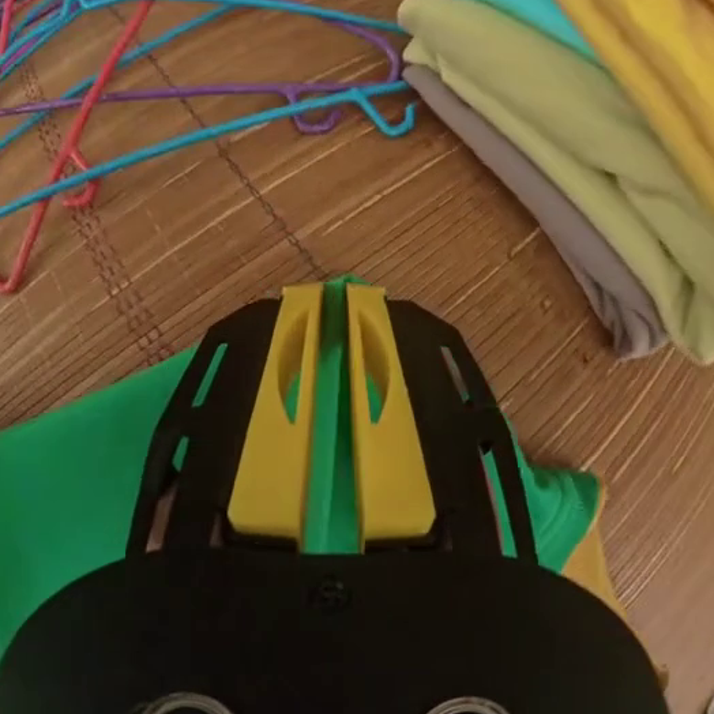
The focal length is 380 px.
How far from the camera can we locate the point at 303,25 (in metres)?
0.192

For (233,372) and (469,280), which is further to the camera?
(469,280)

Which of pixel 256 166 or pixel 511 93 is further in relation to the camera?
pixel 256 166

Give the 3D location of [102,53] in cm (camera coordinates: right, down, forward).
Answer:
(-18.0, -20.8, 17.5)

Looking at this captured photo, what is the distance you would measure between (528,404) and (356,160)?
15.9 cm

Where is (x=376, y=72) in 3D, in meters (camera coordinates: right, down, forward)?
(0.015, -0.173, 0.194)

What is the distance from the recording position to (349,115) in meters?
0.192

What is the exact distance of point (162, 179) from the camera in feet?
0.582

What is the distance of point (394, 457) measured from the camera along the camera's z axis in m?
0.074

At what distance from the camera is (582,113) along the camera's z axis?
12.6 centimetres

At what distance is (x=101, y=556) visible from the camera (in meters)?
0.143

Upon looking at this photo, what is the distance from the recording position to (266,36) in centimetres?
18.9

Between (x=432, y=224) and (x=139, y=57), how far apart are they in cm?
22.6

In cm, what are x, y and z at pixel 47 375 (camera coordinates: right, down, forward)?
(-16.4, 1.6, 16.4)

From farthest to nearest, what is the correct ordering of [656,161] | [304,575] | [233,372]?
[656,161]
[233,372]
[304,575]

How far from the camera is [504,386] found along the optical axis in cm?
19.0

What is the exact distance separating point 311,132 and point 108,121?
13.0 cm

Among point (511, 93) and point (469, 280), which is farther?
point (469, 280)

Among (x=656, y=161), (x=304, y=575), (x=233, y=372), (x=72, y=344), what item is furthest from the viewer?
(x=72, y=344)

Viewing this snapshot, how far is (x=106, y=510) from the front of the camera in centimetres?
14.7

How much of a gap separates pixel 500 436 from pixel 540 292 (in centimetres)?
14.6

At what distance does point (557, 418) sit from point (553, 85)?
0.163 meters

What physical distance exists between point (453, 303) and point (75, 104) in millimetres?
268
